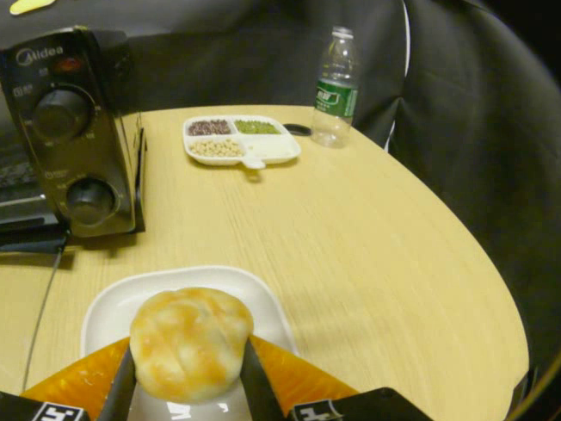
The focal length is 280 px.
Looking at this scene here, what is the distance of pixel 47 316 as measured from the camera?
5.67 inches

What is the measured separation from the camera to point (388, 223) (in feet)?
1.047

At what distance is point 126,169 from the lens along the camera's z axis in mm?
178

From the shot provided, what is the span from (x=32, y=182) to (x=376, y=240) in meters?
0.386

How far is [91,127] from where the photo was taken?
139mm

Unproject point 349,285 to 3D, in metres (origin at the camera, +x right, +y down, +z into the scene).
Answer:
(0.067, 0.074, 0.239)

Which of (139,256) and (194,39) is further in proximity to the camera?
(194,39)

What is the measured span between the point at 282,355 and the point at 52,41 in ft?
0.768

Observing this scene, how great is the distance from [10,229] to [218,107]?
0.464m

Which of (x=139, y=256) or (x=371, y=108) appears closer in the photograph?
(x=139, y=256)

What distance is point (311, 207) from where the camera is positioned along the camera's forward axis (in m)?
0.314

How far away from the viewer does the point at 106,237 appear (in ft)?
0.735

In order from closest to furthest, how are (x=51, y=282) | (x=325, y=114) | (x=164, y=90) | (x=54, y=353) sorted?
(x=54, y=353), (x=51, y=282), (x=325, y=114), (x=164, y=90)

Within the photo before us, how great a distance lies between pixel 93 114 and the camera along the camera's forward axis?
0.133 metres

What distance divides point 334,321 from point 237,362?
11.4 cm

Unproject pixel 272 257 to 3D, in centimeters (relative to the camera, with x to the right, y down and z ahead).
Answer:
(-0.6, 4.8, 24.7)

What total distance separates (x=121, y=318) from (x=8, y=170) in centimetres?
24.8

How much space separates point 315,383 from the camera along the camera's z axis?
9.3 centimetres

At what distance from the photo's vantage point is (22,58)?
82 millimetres

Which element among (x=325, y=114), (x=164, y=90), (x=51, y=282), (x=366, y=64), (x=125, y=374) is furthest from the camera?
(x=366, y=64)

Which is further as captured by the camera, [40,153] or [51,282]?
[51,282]

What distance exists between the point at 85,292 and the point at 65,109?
6.55 inches

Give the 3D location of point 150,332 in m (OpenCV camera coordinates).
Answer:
(-0.058, 0.067, 0.108)
